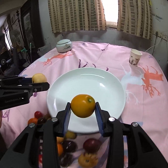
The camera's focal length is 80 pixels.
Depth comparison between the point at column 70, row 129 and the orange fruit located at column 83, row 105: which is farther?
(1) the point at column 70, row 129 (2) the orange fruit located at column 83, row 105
1
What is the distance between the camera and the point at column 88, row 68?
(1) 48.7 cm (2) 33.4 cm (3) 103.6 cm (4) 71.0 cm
2
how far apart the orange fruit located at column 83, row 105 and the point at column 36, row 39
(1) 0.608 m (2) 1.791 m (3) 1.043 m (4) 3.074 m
2
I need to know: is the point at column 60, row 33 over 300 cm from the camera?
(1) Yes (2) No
2
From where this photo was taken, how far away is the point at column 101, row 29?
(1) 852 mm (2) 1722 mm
1
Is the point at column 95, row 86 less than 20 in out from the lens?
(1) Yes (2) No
1
